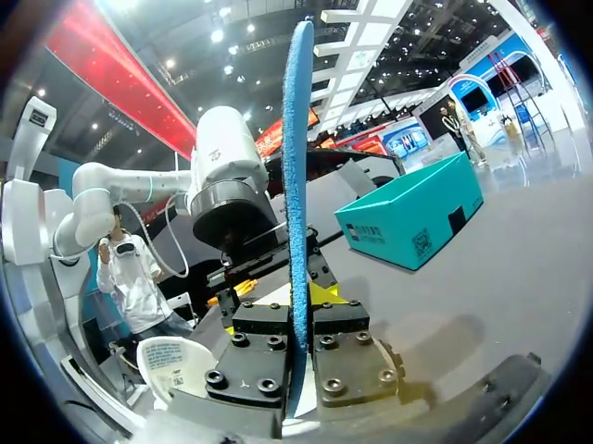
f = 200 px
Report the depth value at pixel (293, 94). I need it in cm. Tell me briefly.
Along the camera's viewing axis, pixel (293, 94) is 7.4 centimetres out.
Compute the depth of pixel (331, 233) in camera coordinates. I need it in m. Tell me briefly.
From the lens, pixel (331, 233) is about 2.631 metres away.
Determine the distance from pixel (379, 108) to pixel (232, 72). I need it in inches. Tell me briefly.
Taking depth into account, pixel (379, 108) and pixel (232, 72) are 245.4 inches apart.
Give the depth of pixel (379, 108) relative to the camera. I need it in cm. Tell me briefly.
Pixel (379, 108) has a depth from the camera of 729.8 centimetres.
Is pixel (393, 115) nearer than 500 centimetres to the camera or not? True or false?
false
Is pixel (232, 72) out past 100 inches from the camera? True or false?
true
